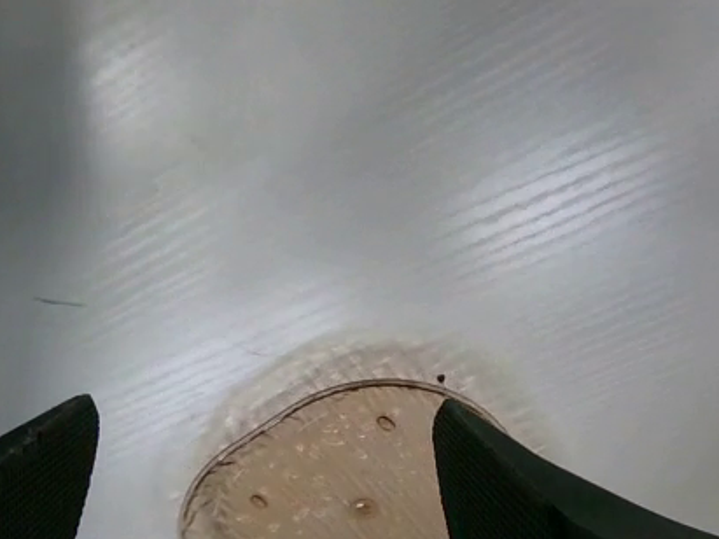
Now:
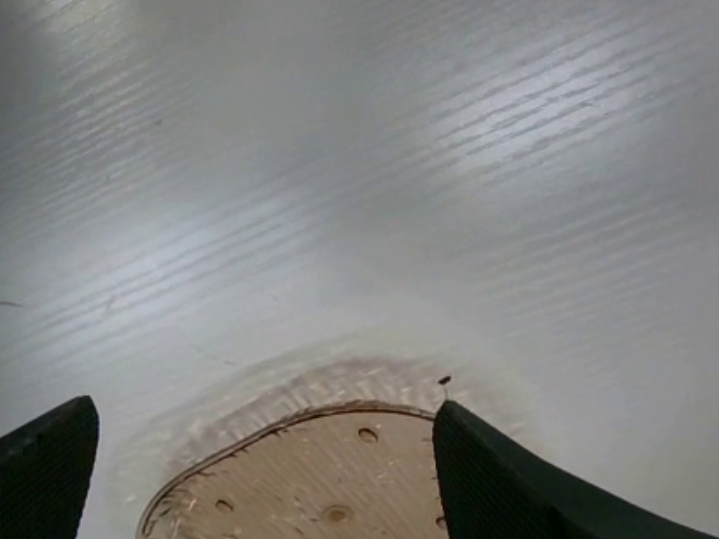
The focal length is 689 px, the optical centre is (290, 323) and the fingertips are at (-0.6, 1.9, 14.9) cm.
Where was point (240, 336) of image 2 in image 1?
[266, 329]
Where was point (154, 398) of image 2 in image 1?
[193, 392]
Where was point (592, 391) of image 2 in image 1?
[589, 374]
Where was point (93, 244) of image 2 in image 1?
[141, 248]
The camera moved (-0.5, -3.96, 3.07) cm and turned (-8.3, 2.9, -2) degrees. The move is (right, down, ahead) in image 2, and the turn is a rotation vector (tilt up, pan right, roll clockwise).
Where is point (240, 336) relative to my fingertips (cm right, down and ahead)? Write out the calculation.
Same point in image 1: (266, 329)
Lens distortion: small
With the camera's turn undone = (266, 329) rotated by (8.3, -2.9, 2) degrees = (232, 227)
Shift in y = 227 - 336 = -109 px
Pixels from centre = 227 - 323 = -96 px
Depth = (focal length · move down - pixels from centre · move ahead) / shift = (689 · (-3.96) - (-96) · 3.07) / (-109) = (-2728.44 - (-294.72)) / (-109) = -2433.72 / (-109) = 22.3 cm
Right of the camera = (x - centre x) · depth / focal length = (240 - 290) · 22.3 / 689 = -1.6 cm
Down from the camera = (y - centre y) · depth / focal length = (336 - 323) · 22.3 / 689 = 0.4 cm
Offset = (right, down, depth) - fingertips = (-1.6, 0.4, 22.3) - (-0.6, 1.9, 14.9) = (-1.0, -1.5, 7.4) cm
If I closed now, would that point be between the fingertips? no
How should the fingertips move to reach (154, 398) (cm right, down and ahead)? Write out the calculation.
Same point in image 1: (193, 392)
Lens distortion: small
With the camera's turn undone = (193, 392) rotated by (8.3, -2.9, 2) degrees = (157, 288)
Shift in y = 288 - 398 = -110 px
Pixels from centre = 288 - 323 = -35 px
Depth = (focal length · move down - pixels from centre · move ahead) / shift = (689 · (-3.96) - (-35) · 3.07) / (-110) = (-2728.44 - (-107.45)) / (-110) = -2620.99 / (-110) = 23.8 cm
Right of the camera = (x - centre x) · depth / focal length = (154 - 290) · 23.8 / 689 = -4.7 cm
Down from the camera = (y - centre y) · depth / focal length = (398 - 323) · 23.8 / 689 = 2.6 cm
Offset = (right, down, depth) - fingertips = (-4.7, 2.6, 23.8) - (-0.6, 1.9, 14.9) = (-4.1, 0.7, 8.9) cm
If I closed now, would that point be between the fingertips? no
